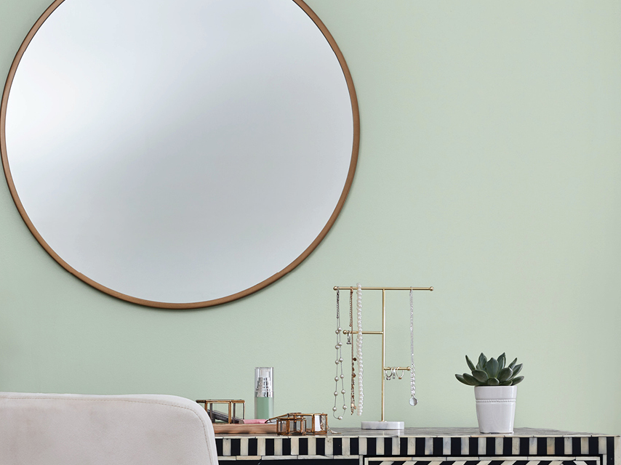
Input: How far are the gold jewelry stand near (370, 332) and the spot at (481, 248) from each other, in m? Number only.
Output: 0.31
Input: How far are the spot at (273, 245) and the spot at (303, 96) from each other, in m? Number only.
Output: 0.28
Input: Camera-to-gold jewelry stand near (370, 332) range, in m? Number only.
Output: 1.59
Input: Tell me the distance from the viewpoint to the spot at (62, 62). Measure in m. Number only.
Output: 1.71
